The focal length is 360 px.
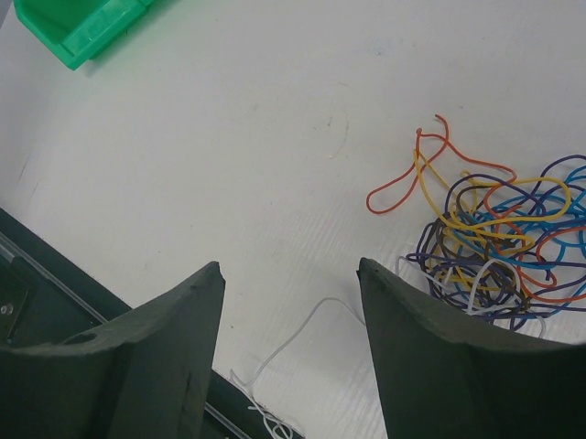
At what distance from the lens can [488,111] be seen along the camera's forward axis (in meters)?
0.251

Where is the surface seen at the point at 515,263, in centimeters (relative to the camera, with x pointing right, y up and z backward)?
(11.9, -2.1, -19.0)

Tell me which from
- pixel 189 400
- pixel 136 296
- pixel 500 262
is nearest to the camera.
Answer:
pixel 189 400

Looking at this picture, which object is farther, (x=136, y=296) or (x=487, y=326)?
(x=136, y=296)

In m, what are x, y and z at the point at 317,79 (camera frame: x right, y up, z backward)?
(0.020, 0.127, -0.311)

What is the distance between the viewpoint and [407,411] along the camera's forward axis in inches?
3.51

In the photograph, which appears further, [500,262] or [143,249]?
[143,249]

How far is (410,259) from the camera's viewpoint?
254 millimetres

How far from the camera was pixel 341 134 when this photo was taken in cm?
29.3

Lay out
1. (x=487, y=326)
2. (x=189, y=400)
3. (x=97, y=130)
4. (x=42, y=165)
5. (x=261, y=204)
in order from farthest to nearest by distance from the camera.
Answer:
(x=42, y=165) → (x=97, y=130) → (x=261, y=204) → (x=189, y=400) → (x=487, y=326)

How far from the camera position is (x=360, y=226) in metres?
0.274

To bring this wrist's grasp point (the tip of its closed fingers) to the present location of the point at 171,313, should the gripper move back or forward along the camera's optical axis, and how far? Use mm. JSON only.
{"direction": "back", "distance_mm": 59}

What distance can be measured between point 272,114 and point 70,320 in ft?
0.997

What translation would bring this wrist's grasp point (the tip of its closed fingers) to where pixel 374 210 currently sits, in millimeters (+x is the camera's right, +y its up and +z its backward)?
(61, 28, -115)

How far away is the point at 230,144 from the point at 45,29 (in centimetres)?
26.5

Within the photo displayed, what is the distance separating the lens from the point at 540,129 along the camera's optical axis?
23.6 cm

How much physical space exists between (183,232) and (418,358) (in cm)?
29.3

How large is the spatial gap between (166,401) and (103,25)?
1.460 ft

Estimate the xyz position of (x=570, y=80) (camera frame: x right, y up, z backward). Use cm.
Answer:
(18.3, 9.5, -23.4)

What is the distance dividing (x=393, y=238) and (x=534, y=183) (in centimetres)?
9.8

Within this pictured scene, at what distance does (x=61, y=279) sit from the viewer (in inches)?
15.69

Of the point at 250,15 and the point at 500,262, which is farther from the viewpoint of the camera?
the point at 250,15

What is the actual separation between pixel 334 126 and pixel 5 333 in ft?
1.422

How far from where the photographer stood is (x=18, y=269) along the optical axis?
427 millimetres

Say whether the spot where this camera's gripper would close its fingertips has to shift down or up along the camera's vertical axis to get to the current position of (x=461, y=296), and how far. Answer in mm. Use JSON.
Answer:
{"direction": "down", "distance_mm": 29}

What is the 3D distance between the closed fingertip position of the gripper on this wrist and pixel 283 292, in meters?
0.146

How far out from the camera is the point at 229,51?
1.171 feet
